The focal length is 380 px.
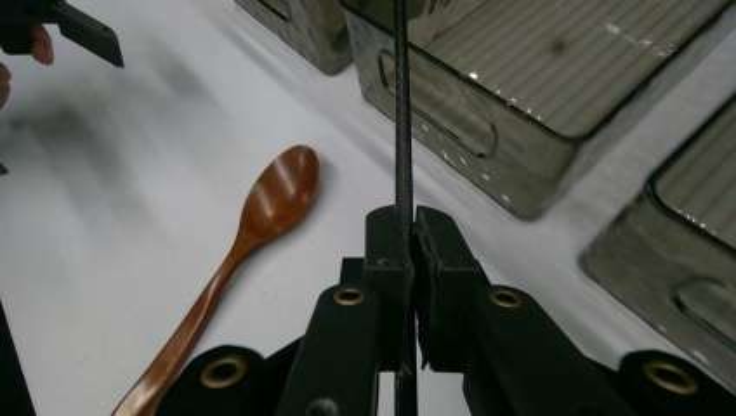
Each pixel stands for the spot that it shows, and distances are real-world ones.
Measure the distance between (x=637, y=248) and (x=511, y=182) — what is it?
2.52 inches

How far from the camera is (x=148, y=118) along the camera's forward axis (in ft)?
0.99

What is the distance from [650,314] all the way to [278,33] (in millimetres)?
316

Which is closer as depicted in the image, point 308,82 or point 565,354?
point 565,354

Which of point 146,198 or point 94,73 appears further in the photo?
point 94,73

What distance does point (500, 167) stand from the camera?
7.67 inches

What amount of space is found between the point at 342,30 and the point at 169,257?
192 millimetres

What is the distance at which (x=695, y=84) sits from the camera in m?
0.24

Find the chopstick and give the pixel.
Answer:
(403, 130)

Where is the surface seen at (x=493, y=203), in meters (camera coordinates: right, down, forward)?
(0.074, -0.002, 0.222)

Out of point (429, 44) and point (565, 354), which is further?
point (429, 44)

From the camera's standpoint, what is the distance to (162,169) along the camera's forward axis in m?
0.27

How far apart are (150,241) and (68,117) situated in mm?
165

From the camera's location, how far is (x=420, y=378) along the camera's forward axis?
0.605 ft

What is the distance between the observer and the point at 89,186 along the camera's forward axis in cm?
27.7

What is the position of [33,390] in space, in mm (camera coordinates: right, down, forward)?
(-188, 103, 211)

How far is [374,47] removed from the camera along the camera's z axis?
21.3cm

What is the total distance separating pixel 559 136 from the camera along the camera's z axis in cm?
14.9
